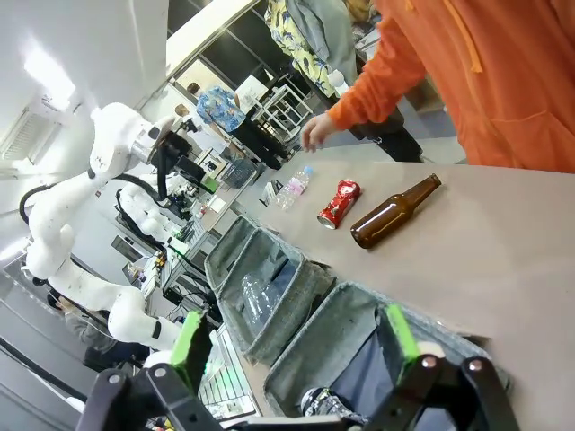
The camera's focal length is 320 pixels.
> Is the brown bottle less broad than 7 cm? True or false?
true
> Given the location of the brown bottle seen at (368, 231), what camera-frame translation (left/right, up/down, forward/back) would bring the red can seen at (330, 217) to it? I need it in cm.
right by 5.2 / down by 2.7 / back by 15.7
